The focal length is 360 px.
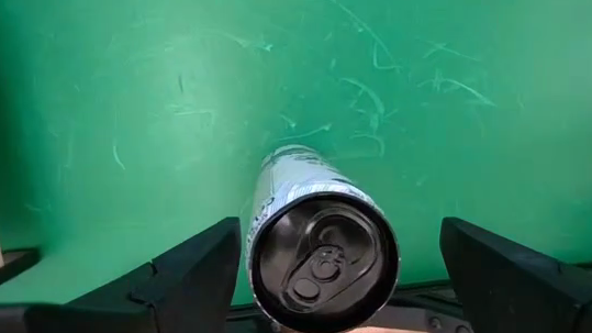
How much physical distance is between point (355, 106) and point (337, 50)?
4.8cm

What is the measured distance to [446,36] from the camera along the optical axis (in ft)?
0.99

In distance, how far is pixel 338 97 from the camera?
29.7 centimetres

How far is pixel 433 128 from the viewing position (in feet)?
1.01

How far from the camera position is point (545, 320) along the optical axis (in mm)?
64

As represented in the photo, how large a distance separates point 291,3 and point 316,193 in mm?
206

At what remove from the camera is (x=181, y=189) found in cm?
28.9

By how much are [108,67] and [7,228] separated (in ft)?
0.48

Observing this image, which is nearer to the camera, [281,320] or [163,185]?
[281,320]

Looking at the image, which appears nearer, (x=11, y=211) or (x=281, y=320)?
(x=281, y=320)

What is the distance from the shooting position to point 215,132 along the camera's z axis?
289mm

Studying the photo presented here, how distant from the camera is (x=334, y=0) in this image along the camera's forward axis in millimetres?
290

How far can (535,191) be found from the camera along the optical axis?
1.059 feet

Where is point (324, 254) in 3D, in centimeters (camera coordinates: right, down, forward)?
(1.1, 3.5, 14.1)

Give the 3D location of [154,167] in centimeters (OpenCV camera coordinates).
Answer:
(-11.2, 0.1, 28.5)

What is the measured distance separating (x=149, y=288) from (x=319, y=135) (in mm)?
242

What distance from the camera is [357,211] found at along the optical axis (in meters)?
0.14

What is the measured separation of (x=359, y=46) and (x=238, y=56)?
0.10 meters

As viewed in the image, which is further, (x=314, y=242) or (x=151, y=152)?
(x=151, y=152)

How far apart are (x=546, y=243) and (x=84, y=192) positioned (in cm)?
41.1

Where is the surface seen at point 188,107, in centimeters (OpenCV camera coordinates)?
(-8.5, -4.7, 28.5)
